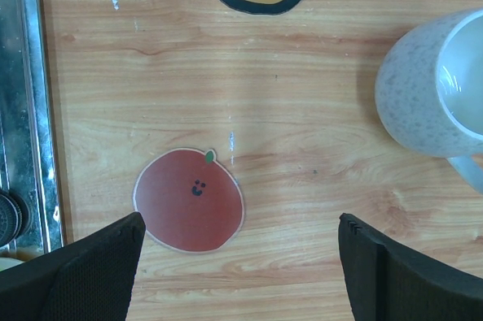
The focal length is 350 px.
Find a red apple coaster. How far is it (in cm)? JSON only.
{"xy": [188, 196], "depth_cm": 27.9}
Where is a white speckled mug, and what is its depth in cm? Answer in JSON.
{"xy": [466, 90], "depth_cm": 26.9}
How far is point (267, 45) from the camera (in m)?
0.27
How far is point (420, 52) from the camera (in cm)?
21.0
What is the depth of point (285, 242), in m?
0.29
